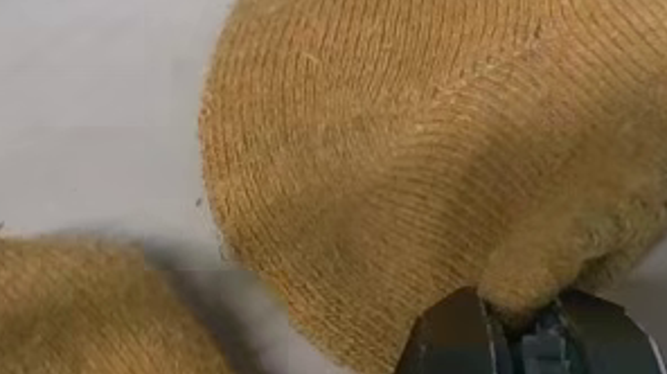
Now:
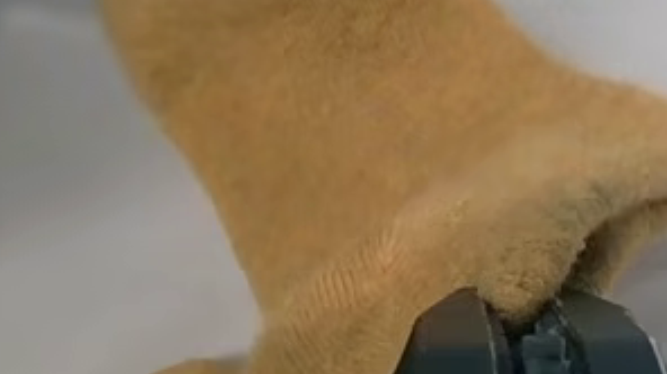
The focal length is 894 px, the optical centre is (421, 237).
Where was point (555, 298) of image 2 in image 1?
on the gripper
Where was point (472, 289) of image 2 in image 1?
moved
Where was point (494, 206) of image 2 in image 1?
moved
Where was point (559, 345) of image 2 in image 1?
on the gripper
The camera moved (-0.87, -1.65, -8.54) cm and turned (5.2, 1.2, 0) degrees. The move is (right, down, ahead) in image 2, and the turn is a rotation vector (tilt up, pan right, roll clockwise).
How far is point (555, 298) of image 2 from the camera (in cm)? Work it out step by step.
In image 1: it moves with the camera, so can't triangulate
Estimated depth ≈ 8.8 cm
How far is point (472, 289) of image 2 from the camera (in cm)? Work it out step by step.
In image 1: it moved, so can't triangulate
Estimated depth ≈ 9.0 cm
